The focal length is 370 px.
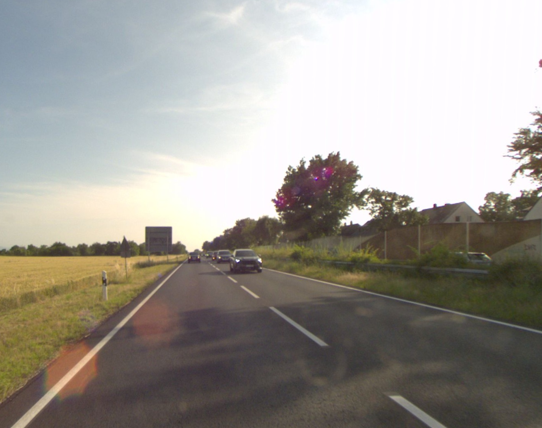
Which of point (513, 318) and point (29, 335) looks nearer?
point (29, 335)

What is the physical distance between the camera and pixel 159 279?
21516 mm

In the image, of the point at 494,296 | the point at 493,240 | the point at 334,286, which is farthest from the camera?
the point at 493,240

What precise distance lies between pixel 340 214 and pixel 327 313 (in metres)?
62.0

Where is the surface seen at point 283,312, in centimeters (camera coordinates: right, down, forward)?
(22, 256, 965)

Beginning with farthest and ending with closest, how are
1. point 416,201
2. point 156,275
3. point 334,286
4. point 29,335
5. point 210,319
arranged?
1. point 416,201
2. point 156,275
3. point 334,286
4. point 210,319
5. point 29,335

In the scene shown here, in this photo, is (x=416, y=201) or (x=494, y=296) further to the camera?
(x=416, y=201)

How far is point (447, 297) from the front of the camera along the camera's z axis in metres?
11.4

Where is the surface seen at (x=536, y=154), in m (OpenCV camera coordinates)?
(16.33, -3.55, 28.73)

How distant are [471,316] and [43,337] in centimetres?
942

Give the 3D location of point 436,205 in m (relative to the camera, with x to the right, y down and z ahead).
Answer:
(29.80, -1.07, 79.54)

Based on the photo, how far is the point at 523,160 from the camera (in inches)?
1194

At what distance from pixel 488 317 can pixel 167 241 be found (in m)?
42.4

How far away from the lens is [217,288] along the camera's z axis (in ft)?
50.7

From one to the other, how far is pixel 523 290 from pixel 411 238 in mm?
29653

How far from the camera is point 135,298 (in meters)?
12.4

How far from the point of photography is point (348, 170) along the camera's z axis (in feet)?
253

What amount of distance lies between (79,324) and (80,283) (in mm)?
14236

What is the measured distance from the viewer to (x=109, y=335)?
6.82 m

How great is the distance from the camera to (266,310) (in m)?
10.1

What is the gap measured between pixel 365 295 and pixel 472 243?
22.1 metres

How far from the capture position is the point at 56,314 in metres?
9.08

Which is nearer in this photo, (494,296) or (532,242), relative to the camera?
(494,296)
